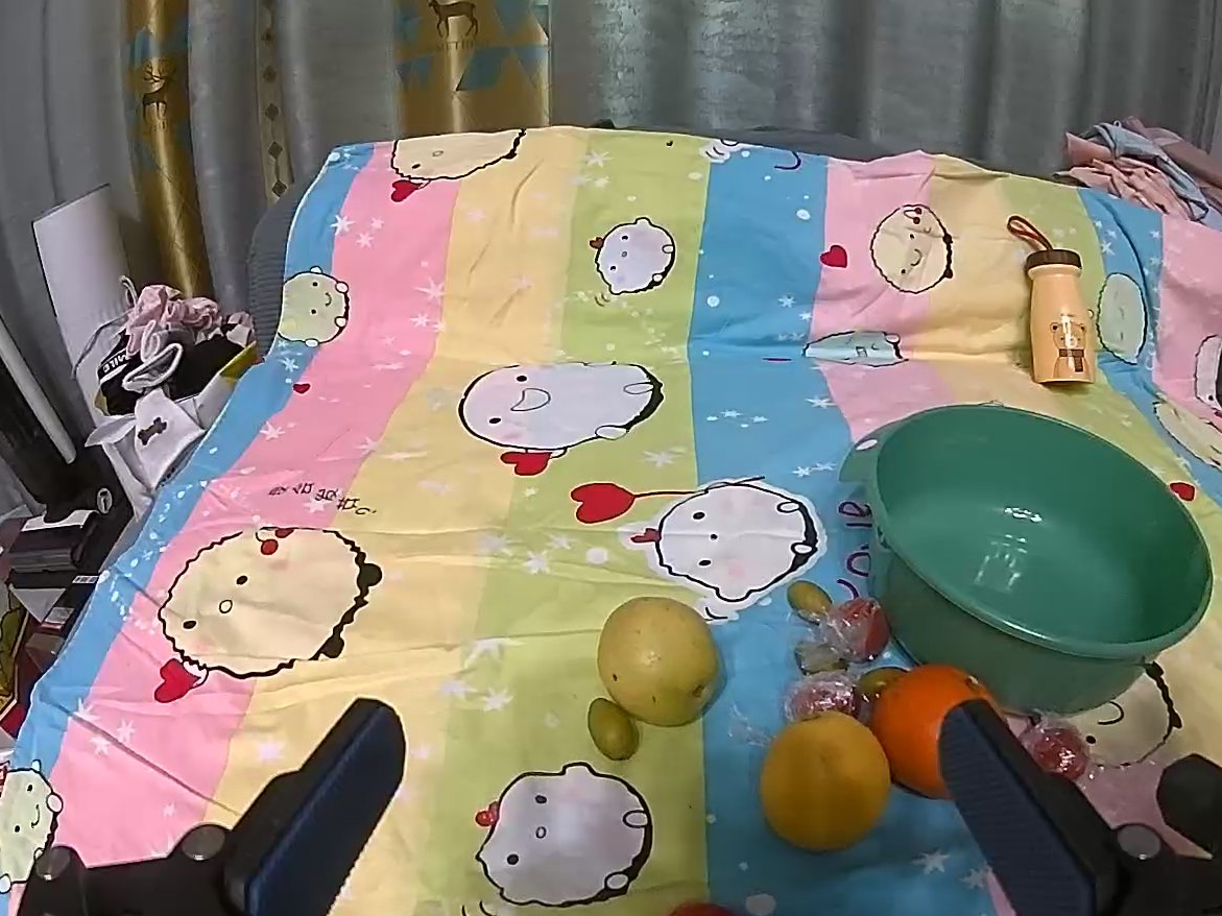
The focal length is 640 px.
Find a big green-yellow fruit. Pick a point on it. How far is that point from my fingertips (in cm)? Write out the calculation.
Where the fingertips would meet: at (678, 689), depth ≈ 13.1 cm
Big green-yellow fruit: at (656, 657), depth ≈ 27.0 cm
Ahead = object depth - fingertip depth = 27.0 - 13.1 = 13.9 cm
Right of the fingertips ≈ -1.0 cm
Down from the fingertips ≈ 2.3 cm
Distance = √(ahead² + right² + down²) = √(13.9² + (-1.0)² + 2.3²) = 14.1 cm
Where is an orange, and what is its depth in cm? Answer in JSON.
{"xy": [906, 718], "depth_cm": 23.9}
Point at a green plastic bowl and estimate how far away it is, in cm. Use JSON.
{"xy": [1033, 558], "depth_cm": 37.3}
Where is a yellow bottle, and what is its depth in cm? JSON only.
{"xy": [1062, 341], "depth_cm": 53.8}
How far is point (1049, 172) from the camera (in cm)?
95.5
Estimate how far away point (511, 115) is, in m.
0.834
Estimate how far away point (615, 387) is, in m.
0.533
